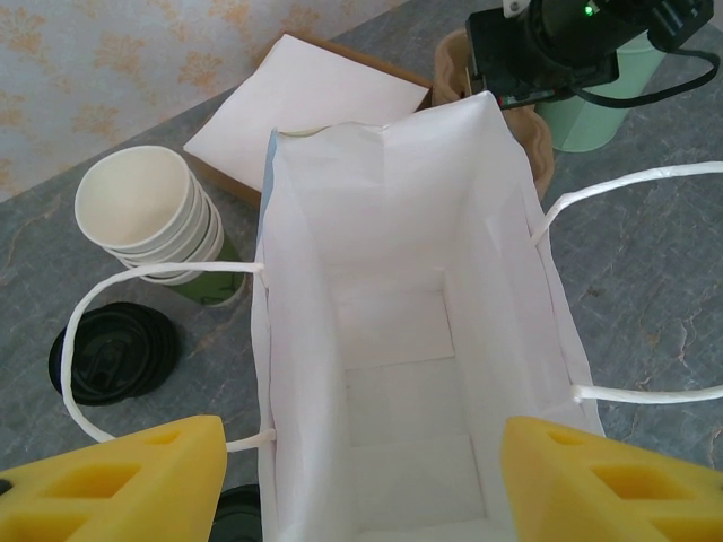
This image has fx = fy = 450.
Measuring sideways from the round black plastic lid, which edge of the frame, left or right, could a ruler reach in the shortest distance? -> left
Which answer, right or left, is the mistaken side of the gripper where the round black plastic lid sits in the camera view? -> right
